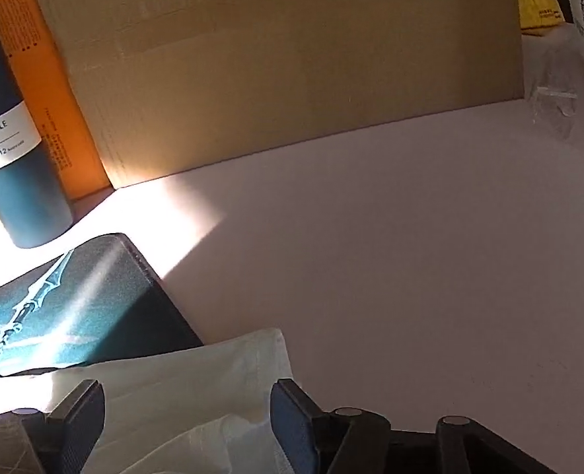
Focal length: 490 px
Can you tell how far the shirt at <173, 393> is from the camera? around 203mm
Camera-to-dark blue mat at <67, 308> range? around 285mm
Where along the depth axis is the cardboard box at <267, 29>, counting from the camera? around 374mm
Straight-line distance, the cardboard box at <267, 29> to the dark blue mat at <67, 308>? around 262mm
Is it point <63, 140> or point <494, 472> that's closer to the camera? point <494, 472>
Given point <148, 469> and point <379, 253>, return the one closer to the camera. point <148, 469>
